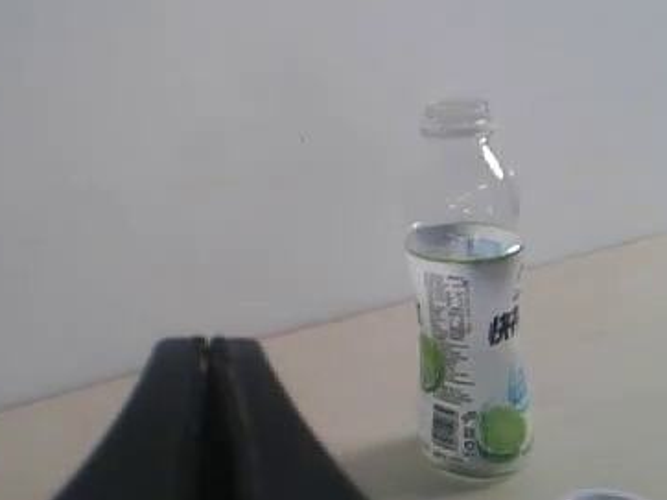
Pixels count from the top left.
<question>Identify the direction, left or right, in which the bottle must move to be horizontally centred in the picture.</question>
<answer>Left.</answer>
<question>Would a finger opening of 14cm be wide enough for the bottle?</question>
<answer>Yes.</answer>
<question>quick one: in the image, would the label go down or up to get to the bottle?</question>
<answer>Up.</answer>
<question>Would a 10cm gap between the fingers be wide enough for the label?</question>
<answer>Yes.</answer>
